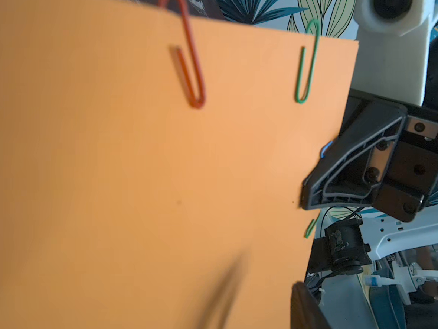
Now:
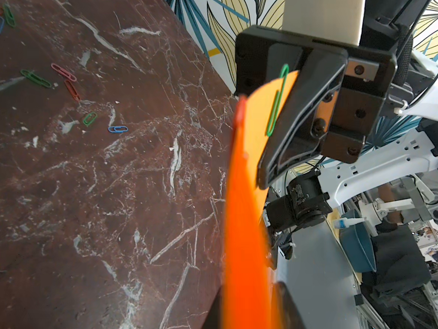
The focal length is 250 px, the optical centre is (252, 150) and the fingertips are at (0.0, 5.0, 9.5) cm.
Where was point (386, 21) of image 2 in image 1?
out of view
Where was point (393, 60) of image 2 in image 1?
out of view
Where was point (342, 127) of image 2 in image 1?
[398, 181]
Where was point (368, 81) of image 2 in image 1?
[429, 140]
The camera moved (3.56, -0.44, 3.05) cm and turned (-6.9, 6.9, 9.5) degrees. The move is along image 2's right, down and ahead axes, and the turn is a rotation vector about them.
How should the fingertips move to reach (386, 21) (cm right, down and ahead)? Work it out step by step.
In image 1: out of view, so can't triangulate
Depth ≈ 20.1 cm
Right of the camera ≈ 10.8 cm
Down from the camera ≈ -9.7 cm
From the fingertips = (right, down, depth) − fingertips = (10.8, -9.7, 20.1) − (0.0, 5.0, 9.5) = (10.8, -14.7, 10.6) cm
Between the fingers? no
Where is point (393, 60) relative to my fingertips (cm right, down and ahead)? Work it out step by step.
In image 1: out of view, so can't triangulate
Depth ≈ 15.1 cm
Right of the camera ≈ 8.5 cm
Down from the camera ≈ -5.1 cm
From the fingertips = (right, down, depth) − fingertips = (8.5, -5.1, 15.1) − (0.0, 5.0, 9.5) = (8.5, -10.1, 5.6) cm
Between the fingers? no
